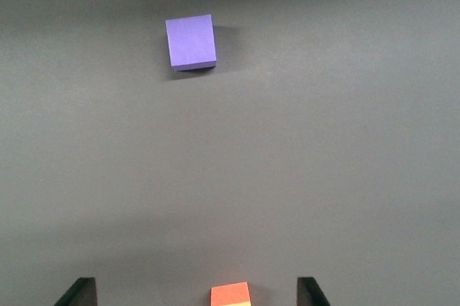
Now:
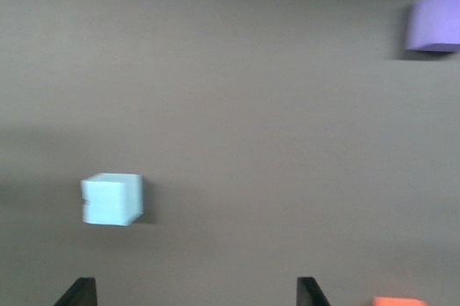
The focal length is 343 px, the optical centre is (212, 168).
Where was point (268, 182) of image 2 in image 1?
[90, 204]
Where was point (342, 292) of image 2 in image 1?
[179, 289]
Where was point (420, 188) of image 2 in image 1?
[218, 185]
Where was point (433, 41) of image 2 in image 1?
[175, 63]
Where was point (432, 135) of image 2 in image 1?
[215, 138]
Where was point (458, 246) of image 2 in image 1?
[264, 228]
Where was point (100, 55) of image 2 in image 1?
out of view
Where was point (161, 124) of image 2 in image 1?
out of view
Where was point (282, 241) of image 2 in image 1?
[116, 253]
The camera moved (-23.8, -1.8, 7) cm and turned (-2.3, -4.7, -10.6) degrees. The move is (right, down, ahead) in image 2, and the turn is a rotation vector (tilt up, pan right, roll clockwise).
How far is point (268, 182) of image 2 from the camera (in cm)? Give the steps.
Same point in image 1: (90, 204)
Lens distortion: small
With the camera's turn undone = (90, 204) rotated by (2.3, 4.7, 10.6) degrees = (118, 170)
Disparity in x = 118 − 268 = -150 px
Pixels from centre = 118 − 212 = -94 px
Depth = (focal length × move right − pixels from centre × move ahead) / disparity = (343 × (-23.8) − (-94) × 7) / (-150) = (-8163.4 − (-658)) / (-150) = -7505.4 / (-150) = 50.0 cm
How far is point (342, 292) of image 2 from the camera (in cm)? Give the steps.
Same point in image 1: (179, 289)
Lens distortion: small
With the camera's turn undone = (179, 289) rotated by (2.3, 4.7, 10.6) degrees = (187, 268)
Disparity in x = 187 − 342 = -155 px
Pixels from centre = 187 − 212 = -25 px
Depth = (focal length × move right − pixels from centre × move ahead) / disparity = (343 × (-23.8) − (-25) × 7) / (-155) = (-8163.4 − (-175)) / (-155) = -7988.4 / (-155) = 51.5 cm
